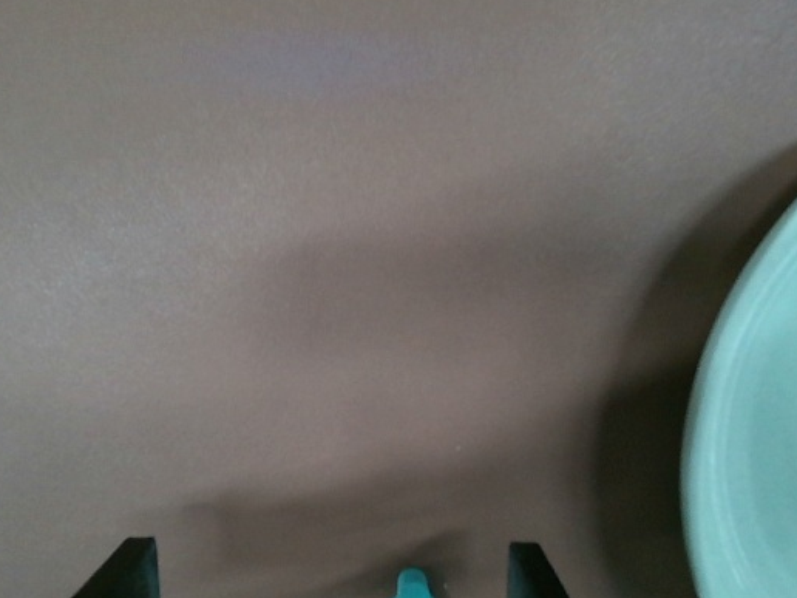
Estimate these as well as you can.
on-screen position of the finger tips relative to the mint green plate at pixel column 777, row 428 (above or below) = below
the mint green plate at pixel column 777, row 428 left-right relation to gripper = right
